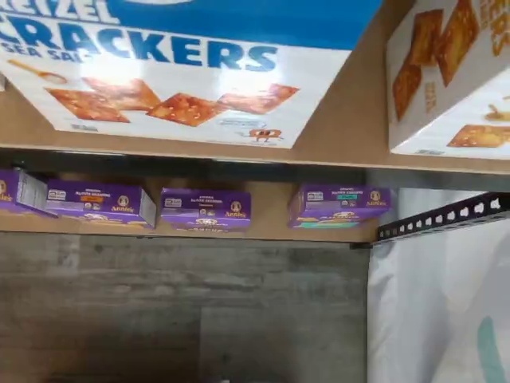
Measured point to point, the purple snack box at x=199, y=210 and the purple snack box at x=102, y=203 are 5.7 inches apart.
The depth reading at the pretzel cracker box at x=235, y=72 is 7.4 inches.
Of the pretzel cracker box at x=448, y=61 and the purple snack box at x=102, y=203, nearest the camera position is the pretzel cracker box.
